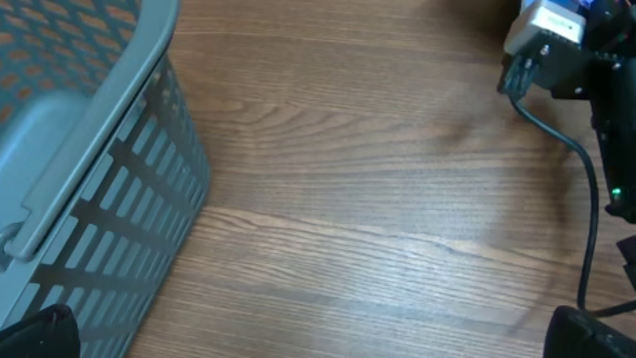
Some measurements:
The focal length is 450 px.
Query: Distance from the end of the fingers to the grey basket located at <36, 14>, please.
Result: 369 mm
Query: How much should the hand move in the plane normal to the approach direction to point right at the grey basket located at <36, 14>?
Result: left: 212 mm; up: 29 mm
